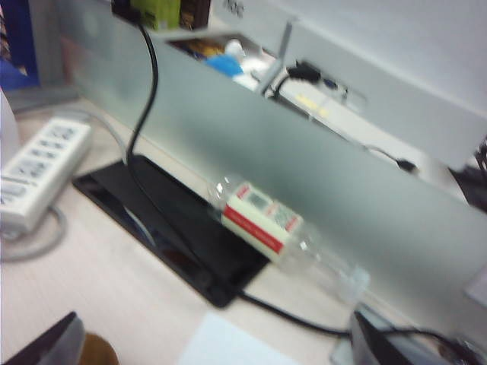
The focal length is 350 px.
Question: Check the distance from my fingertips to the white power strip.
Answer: 38.8 centimeters

